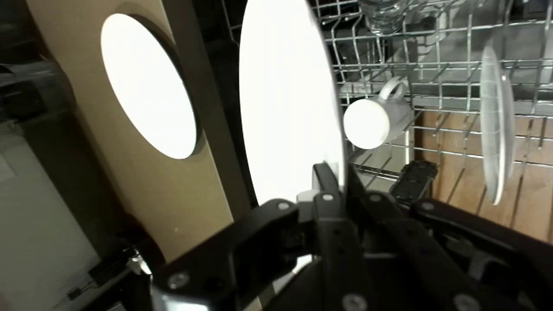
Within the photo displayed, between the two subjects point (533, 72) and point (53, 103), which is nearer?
point (533, 72)

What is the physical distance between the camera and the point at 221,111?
43.4cm

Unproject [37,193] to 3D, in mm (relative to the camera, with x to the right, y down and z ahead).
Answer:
(-608, 94, 801)

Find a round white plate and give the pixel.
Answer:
[289, 95]

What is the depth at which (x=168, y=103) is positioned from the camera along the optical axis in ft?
1.401

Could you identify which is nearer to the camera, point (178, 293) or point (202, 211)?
point (178, 293)

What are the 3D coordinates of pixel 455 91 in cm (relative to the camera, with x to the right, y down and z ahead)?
(30.1, -10.9, 54.0)

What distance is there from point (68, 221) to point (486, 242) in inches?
39.59

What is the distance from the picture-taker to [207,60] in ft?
1.323

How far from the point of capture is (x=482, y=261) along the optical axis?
10.4 centimetres

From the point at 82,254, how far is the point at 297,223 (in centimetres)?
100.4

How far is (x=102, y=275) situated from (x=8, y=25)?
68.3cm

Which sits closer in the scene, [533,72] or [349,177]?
[349,177]

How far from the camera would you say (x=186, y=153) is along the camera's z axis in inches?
17.74

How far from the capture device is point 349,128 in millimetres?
552

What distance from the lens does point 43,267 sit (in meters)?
0.846

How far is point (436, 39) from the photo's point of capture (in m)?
0.503

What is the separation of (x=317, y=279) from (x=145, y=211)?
778mm
